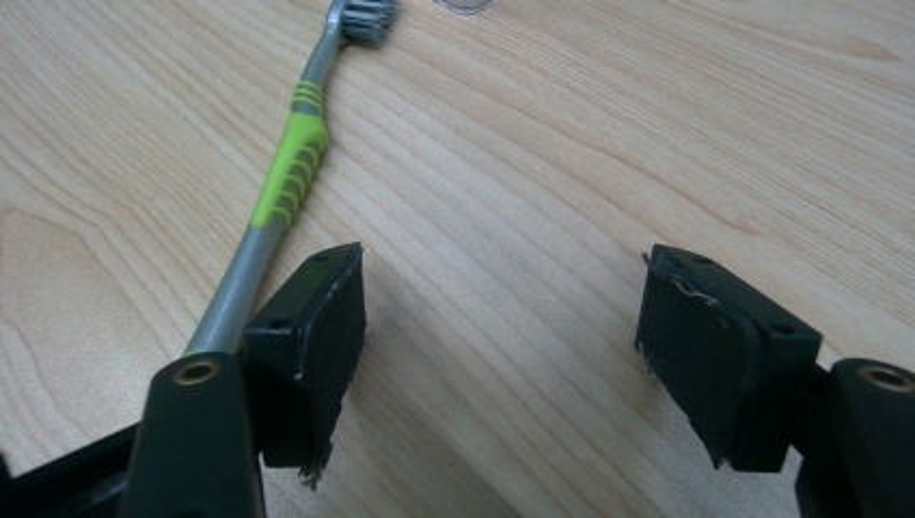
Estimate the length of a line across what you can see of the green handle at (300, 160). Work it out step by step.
Physical size ~ 1.1 cm
Endpoints: (278, 153), (318, 167)
Size in the image = sqrt((318 - 278)**2 + (167 - 153)**2) = 42 px
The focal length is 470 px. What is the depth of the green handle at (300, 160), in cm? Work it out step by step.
Depth = focal length * physical size / size in the image = 470 * 1.1 / 42 = 12.3 cm
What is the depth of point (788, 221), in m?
0.12
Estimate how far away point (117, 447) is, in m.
0.06
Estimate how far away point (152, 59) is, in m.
0.15
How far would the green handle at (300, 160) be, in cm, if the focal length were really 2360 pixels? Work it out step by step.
Depth = focal length * physical size / size in the image = 2360 * 1.1 / 42 = 61.8 cm
